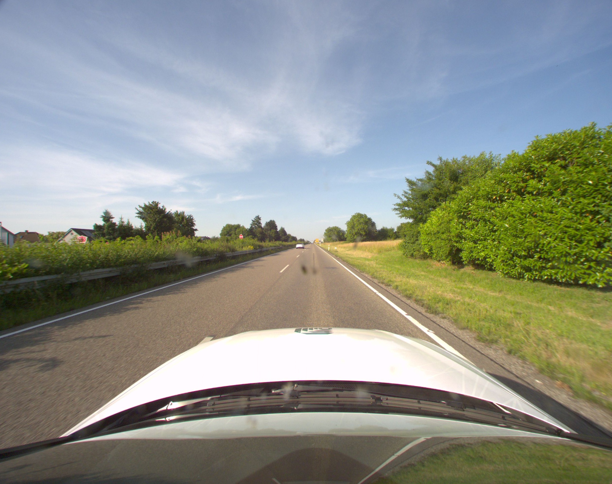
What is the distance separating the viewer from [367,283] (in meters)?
8.60

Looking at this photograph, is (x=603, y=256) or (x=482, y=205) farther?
(x=482, y=205)

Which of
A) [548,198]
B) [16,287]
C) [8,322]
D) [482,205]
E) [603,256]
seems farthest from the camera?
[482,205]

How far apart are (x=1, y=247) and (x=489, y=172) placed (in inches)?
655

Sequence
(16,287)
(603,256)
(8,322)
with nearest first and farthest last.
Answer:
(8,322) → (16,287) → (603,256)

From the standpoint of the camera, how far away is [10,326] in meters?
4.34

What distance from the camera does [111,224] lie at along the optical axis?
30146mm

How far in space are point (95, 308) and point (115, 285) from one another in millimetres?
2594

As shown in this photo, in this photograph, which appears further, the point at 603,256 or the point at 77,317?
the point at 603,256

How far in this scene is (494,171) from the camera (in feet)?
30.0

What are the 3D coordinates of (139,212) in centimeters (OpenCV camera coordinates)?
(-2734, -447, 3668)

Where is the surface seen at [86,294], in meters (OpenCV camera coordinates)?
(-6.38, 1.52, 6.53)

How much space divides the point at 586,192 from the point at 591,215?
23.9 inches

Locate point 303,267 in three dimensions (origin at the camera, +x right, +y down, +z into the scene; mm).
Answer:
(-387, 1637, 14213)

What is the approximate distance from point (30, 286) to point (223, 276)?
6.03 meters

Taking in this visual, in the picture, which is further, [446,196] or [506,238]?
[446,196]

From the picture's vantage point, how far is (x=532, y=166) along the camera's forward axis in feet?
22.6

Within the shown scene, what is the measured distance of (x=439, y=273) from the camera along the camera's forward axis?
10.7 meters

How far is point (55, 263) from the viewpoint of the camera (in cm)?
583

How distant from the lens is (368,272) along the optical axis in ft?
38.9

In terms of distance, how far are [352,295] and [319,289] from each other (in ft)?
4.33

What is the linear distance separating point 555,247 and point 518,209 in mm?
1608

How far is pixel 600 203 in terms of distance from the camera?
5580mm
